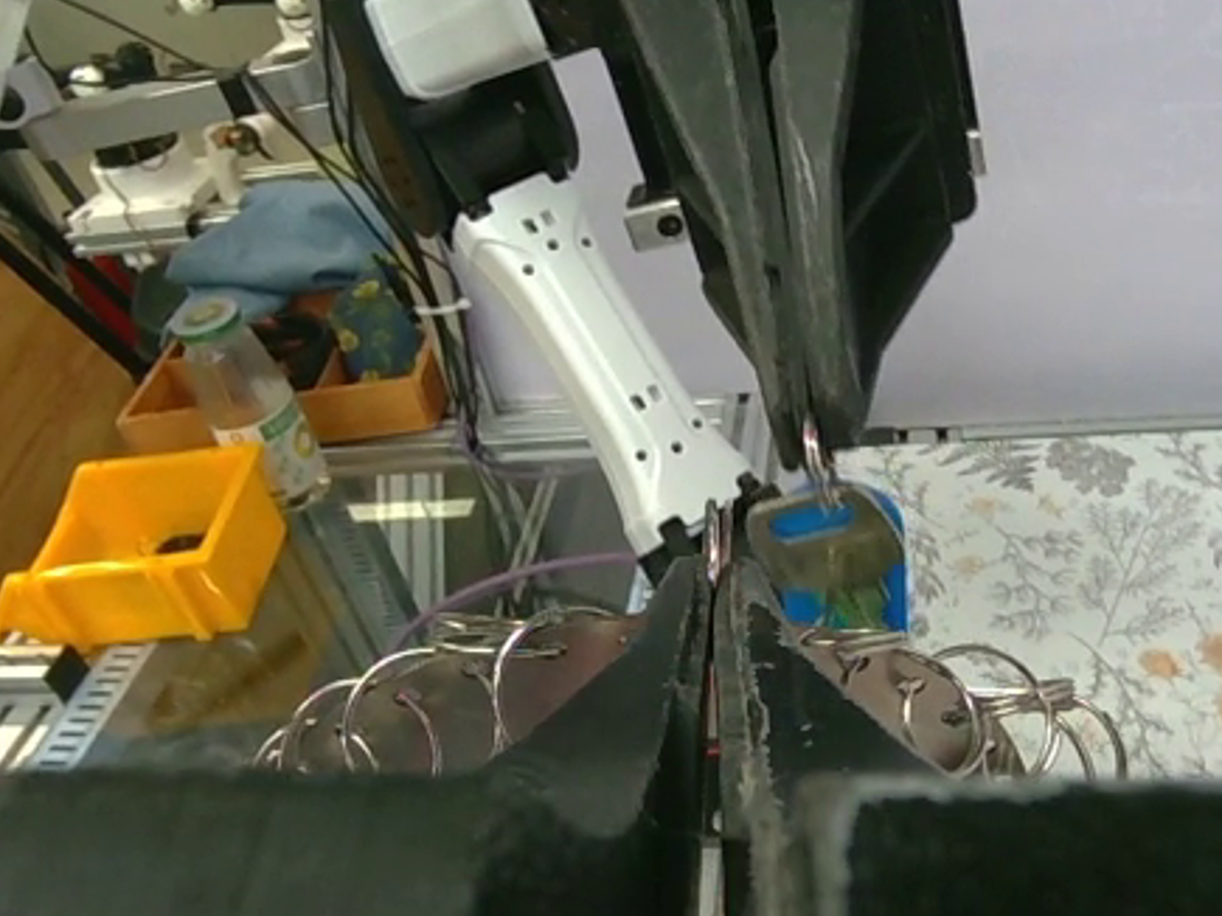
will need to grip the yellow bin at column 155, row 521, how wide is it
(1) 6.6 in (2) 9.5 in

1

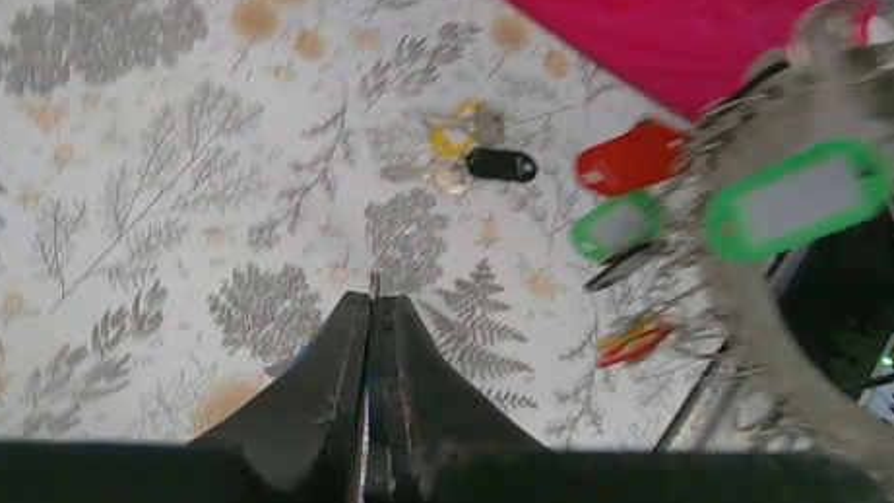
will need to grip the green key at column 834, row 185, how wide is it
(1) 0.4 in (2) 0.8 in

2

